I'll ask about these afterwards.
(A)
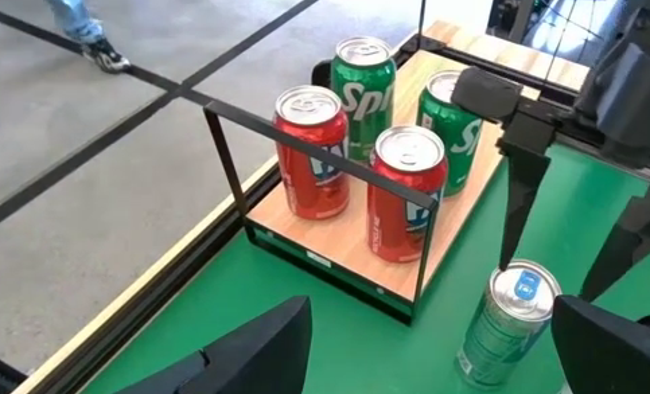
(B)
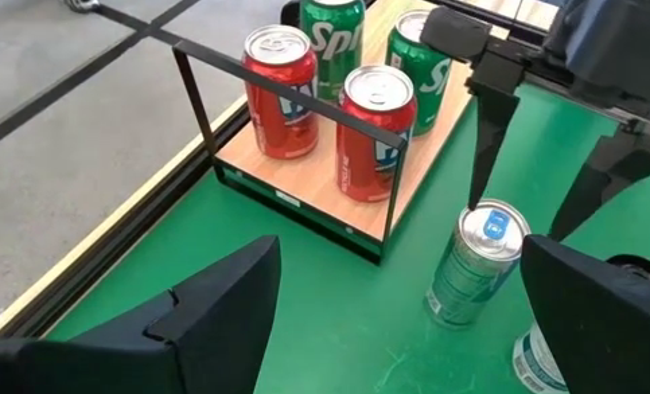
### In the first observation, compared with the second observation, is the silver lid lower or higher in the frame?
lower

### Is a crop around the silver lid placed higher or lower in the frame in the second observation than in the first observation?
higher

